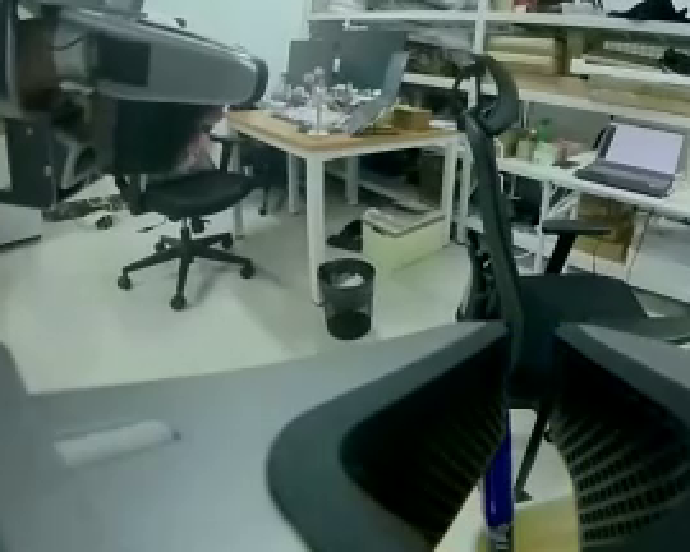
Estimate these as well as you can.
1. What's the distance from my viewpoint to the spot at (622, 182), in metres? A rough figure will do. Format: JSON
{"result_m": 1.1}
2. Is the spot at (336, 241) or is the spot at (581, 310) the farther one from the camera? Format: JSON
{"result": "spot at (336, 241)"}
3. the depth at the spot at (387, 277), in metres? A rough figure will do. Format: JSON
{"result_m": 2.1}
